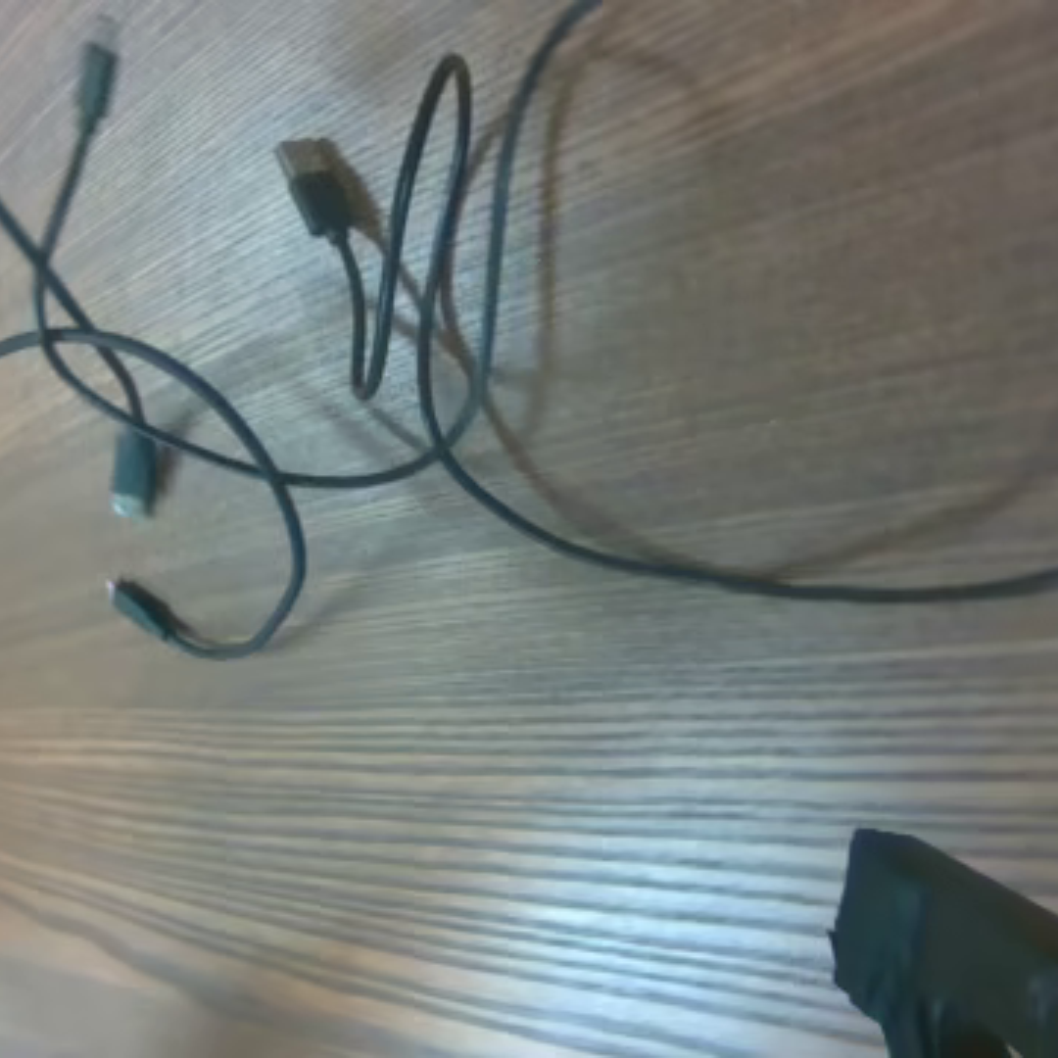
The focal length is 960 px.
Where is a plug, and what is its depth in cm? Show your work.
Position in the image: (307, 157)
Edges: (301, 140), (333, 238)
Size in pixels = sqrt((333 - 301)^2 + (238 - 140)^2) = 103 px
True size ≈ 3.0 cm
Distance from the camera = focal length * true size / size in pixels = 960 * 3.0 / 103 = 28.0 cm
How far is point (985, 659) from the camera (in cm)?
20.1
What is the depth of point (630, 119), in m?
0.217
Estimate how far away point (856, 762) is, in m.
0.223
